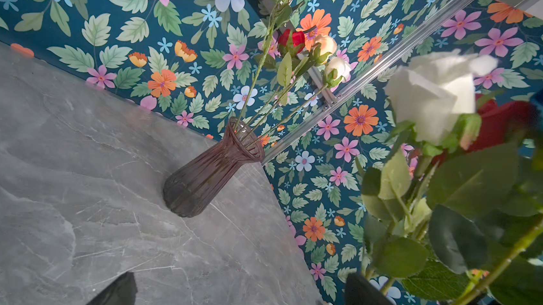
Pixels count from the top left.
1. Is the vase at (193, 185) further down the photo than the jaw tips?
no
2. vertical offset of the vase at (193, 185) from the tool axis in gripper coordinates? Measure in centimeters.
14.7cm down
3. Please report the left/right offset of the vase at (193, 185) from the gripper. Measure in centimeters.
10.2cm left
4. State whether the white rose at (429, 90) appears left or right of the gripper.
right
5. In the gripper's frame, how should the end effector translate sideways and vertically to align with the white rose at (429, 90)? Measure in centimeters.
11.2cm right, then 6.6cm up
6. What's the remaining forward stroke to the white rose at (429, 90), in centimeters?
7.2cm
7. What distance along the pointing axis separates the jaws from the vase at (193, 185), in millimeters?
305mm
